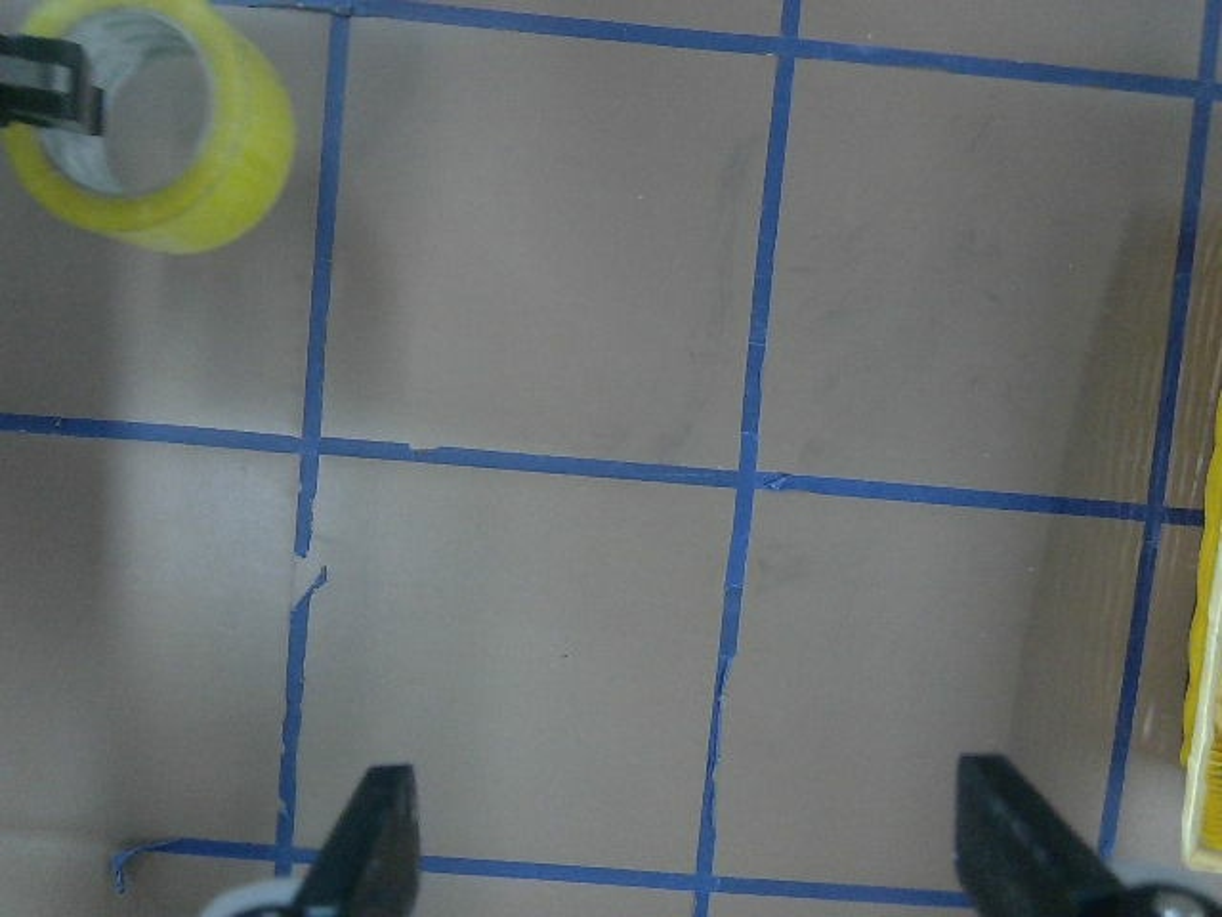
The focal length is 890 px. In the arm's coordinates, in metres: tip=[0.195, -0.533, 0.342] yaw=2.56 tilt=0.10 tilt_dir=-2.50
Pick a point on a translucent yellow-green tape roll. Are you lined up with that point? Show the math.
Translucent yellow-green tape roll: pixel (226, 148)
Going straight down, the gripper lands at: (622, 558)
Error right in the picture ≈ -0.177 m
Error up in the picture ≈ 0.201 m
Picture right, in the arm's axes = (cos(yaw), sin(yaw)) = (cos(2.56), sin(2.56)) = (-0.836, 0.549)
Picture up, in the arm's axes = (-sin(yaw), cos(yaw)) = (-0.549, -0.836)
Move = error right · picture right + error up · picture up = -0.177 · (-0.836, 0.549) + 0.201 · (-0.549, -0.836) = (0.038, -0.265) m
New position = tip + move = (0.195, -0.533) + (0.038, -0.265) = (0.233, -0.798) m
Distance to move = √(0.038² + (-0.265)²) = 0.268 m
Lined up (within 0.02 m)? 0.268 ≥ 0.02, so no
